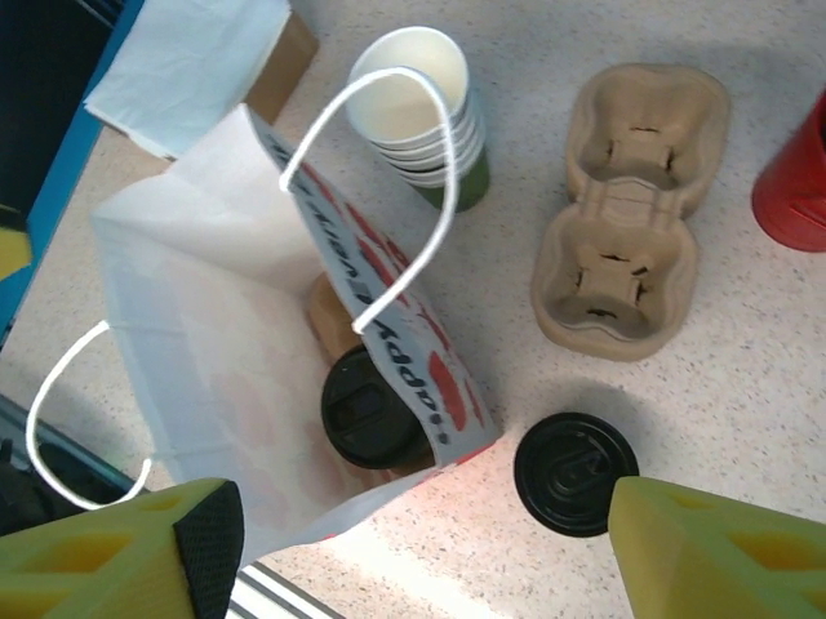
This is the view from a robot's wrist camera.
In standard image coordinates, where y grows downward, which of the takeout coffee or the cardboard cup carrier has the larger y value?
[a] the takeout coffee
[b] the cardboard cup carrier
a
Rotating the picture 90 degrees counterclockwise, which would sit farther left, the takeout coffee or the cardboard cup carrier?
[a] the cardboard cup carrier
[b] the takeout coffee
a
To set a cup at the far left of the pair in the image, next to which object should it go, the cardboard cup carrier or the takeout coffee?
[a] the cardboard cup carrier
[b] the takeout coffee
b
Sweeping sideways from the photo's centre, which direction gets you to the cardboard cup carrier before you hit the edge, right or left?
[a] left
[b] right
b
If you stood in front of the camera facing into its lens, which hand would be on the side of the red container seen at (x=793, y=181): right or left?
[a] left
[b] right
a
